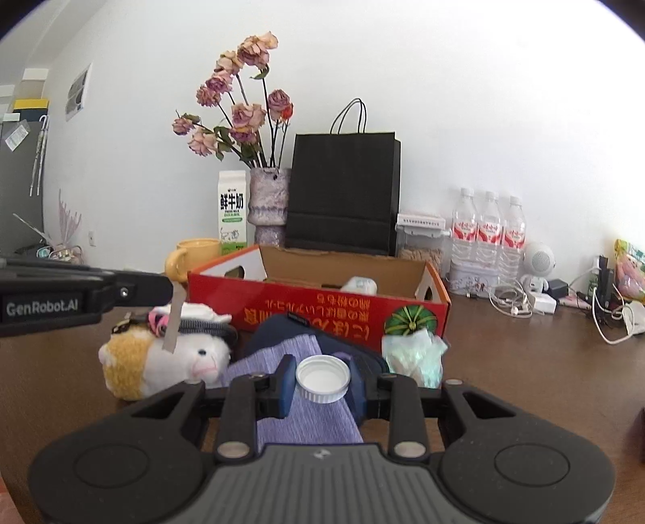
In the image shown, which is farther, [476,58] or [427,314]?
[476,58]

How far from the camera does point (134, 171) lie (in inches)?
41.98

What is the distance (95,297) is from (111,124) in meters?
1.665

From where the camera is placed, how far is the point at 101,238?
1291 mm

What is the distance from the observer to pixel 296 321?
10.99 inches

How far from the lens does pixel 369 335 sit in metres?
0.339

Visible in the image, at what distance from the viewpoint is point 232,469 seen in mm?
48

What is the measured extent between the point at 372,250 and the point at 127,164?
1.197 meters

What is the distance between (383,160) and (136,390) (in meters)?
0.604

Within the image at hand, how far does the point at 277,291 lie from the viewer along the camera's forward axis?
34.6 centimetres

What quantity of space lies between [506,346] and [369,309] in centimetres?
22.0

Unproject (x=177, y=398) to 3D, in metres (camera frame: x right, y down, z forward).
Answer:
(-0.044, 0.033, 0.080)

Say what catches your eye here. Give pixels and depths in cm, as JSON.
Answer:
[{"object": "purple cloth pouch", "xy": [302, 419], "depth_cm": 20.8}, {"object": "white cap", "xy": [322, 378], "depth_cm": 12.7}, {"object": "crumpled pale green wad", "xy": [415, 354], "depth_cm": 24.3}, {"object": "open red cardboard box", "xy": [322, 310], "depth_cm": 34.1}, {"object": "plush toy", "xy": [161, 362], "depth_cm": 21.7}, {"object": "dark brown wooden bench", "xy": [524, 362], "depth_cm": 31.9}]

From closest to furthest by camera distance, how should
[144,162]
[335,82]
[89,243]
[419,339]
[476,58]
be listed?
1. [419,339]
2. [476,58]
3. [335,82]
4. [144,162]
5. [89,243]

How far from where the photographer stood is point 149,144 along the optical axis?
999 mm

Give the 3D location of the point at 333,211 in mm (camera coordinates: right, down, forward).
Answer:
(24, -184, 676)

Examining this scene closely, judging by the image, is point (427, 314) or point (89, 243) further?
point (89, 243)

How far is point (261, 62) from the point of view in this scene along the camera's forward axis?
474 mm
